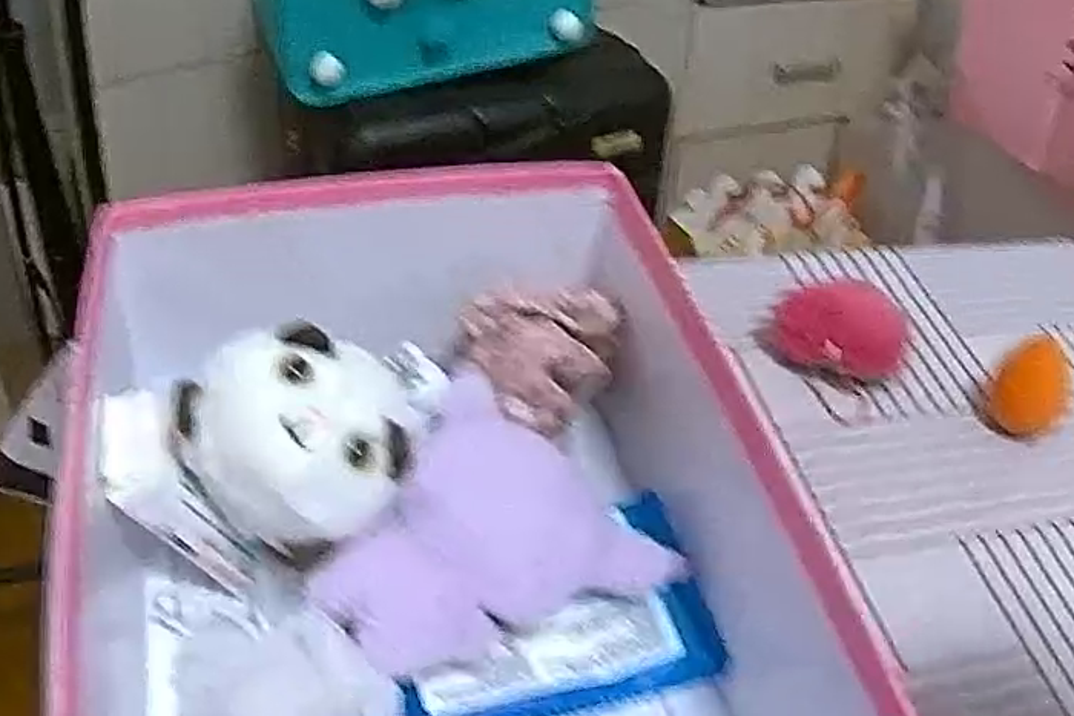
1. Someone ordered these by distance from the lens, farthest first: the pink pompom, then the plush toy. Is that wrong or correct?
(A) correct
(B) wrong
(A)
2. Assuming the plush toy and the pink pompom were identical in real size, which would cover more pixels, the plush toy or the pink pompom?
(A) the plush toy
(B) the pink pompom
(A)
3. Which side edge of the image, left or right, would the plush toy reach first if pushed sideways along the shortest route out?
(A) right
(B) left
(B)
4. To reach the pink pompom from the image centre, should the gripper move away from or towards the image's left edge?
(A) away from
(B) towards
(A)
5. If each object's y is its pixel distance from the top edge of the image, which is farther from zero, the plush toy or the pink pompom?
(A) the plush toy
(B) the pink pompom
(A)
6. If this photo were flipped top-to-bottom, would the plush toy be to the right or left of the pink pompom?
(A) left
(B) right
(A)
